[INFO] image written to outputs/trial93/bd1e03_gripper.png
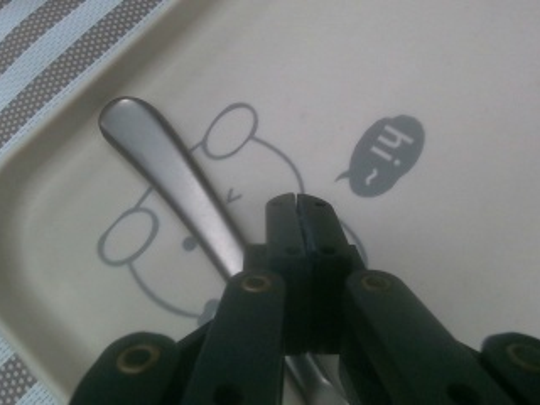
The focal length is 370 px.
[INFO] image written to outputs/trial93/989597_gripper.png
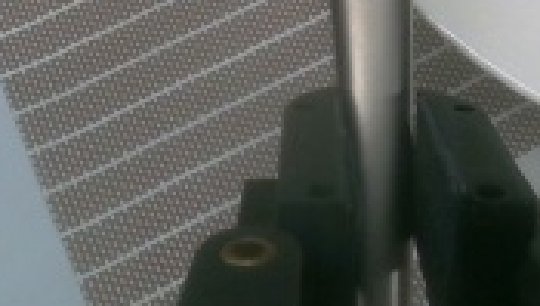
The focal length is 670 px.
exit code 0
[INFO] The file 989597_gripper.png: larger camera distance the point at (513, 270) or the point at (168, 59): The point at (168, 59).
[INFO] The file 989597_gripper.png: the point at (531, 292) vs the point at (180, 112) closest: The point at (531, 292).
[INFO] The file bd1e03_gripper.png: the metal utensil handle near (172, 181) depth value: 11.4 cm.
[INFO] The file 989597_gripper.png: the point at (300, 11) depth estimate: 19.4 cm.
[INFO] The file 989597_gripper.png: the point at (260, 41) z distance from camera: 19.4 cm.
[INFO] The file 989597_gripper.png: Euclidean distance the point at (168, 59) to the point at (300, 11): 4.1 cm.
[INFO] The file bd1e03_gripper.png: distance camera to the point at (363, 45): 12.8 cm.
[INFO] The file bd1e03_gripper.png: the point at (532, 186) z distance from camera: 11.9 cm.
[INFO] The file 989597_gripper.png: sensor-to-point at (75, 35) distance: 19.9 cm.
